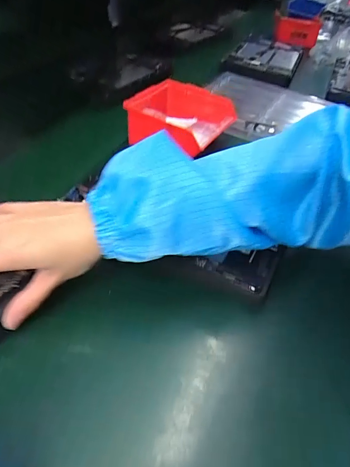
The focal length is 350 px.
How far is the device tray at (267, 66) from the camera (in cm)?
84.5
